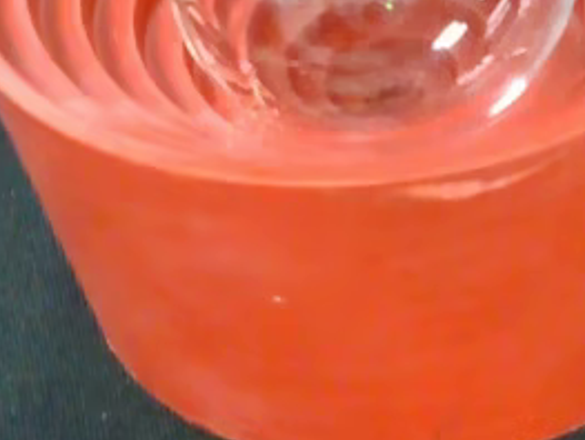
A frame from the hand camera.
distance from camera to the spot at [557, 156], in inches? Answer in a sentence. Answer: Looking through the camera, the spot at [557, 156] is about 4.8 in away.
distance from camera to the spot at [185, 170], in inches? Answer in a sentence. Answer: Looking through the camera, the spot at [185, 170] is about 4.9 in away.
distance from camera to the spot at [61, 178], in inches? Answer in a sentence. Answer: Looking through the camera, the spot at [61, 178] is about 5.5 in away.
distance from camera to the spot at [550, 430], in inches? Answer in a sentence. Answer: Looking through the camera, the spot at [550, 430] is about 6.1 in away.
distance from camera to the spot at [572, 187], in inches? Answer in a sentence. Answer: Looking through the camera, the spot at [572, 187] is about 5.0 in away.
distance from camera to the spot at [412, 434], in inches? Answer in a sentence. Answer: Looking through the camera, the spot at [412, 434] is about 5.9 in away.
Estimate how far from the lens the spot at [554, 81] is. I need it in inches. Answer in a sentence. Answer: In this image, the depth of the spot at [554, 81] is roughly 6.0 in.
